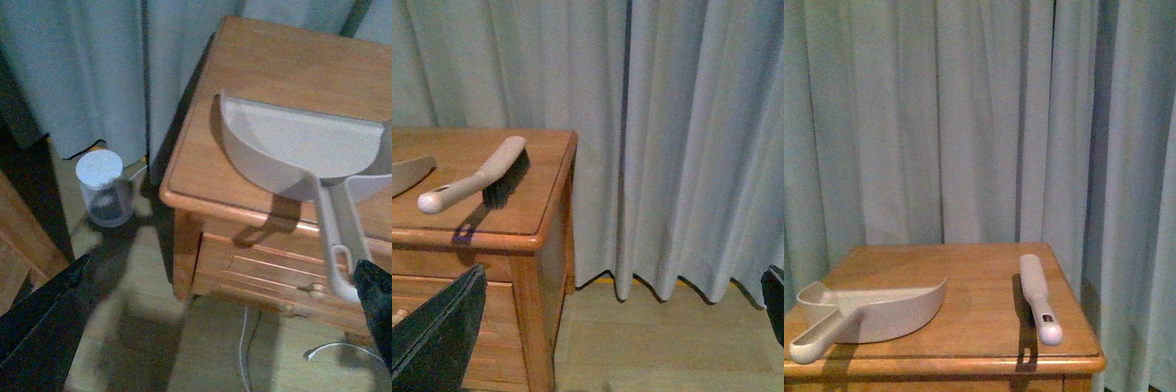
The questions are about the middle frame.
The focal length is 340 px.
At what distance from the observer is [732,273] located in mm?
946

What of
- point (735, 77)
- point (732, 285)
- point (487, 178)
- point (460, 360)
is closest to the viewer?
point (460, 360)

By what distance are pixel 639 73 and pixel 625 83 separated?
0.07 meters

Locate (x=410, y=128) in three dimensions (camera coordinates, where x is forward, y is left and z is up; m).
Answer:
(0.774, 0.403, 0.154)

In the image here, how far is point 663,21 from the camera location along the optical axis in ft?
2.12

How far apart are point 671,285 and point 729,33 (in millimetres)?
640

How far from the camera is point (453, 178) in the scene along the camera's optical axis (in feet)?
1.86

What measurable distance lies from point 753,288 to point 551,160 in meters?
0.76

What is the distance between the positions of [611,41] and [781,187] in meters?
0.54

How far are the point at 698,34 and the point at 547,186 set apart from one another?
16.15 inches

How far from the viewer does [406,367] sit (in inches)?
2.56

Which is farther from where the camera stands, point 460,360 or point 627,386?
point 627,386

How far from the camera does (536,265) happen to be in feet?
1.58

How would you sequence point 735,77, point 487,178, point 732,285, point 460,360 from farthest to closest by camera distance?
1. point 732,285
2. point 735,77
3. point 487,178
4. point 460,360

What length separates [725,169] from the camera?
815 millimetres

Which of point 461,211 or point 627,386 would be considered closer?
point 461,211

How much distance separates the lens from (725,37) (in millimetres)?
634

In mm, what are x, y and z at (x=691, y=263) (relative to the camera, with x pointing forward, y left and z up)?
(1007, -307, -201)

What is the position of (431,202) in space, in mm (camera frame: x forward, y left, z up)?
(326, 151, -6)

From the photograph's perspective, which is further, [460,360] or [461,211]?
[461,211]

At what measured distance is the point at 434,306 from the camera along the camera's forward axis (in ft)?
0.26

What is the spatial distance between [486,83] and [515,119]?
0.333ft

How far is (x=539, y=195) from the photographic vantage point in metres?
0.53
